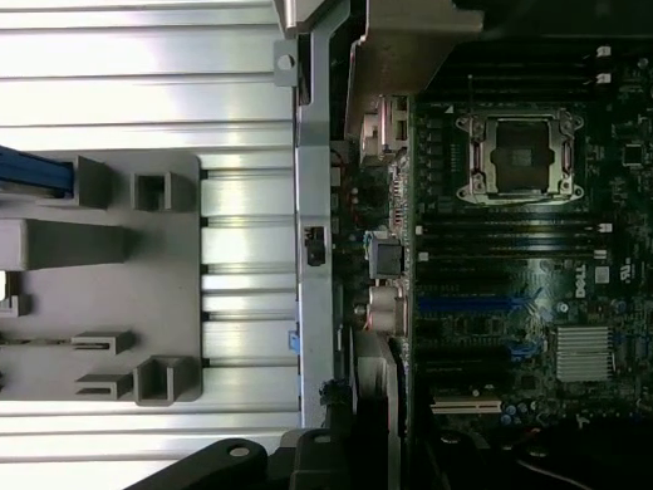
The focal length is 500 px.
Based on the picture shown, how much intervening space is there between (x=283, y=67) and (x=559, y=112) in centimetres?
24.2

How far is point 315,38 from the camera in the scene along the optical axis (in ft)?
0.860

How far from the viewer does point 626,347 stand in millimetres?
389

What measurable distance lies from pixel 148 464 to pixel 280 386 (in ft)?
0.441

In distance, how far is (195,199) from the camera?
0.417m

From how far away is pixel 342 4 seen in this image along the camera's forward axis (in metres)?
0.261

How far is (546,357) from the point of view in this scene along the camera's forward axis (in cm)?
39.1

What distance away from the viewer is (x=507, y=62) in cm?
38.8

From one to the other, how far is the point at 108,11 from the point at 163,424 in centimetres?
35.0

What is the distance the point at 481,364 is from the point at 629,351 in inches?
4.85

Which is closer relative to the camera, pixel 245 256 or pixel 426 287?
pixel 426 287

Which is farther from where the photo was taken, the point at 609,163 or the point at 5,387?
the point at 5,387

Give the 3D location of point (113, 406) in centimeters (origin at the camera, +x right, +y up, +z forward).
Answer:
(-18.3, -13.9, 42.8)

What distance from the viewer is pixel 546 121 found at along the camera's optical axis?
386 millimetres

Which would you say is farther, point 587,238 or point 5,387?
point 5,387

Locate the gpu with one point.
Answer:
[387,42]

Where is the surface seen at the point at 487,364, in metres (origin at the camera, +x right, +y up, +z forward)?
(0.131, -0.098, 0.393)

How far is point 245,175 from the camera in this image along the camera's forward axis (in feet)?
1.370
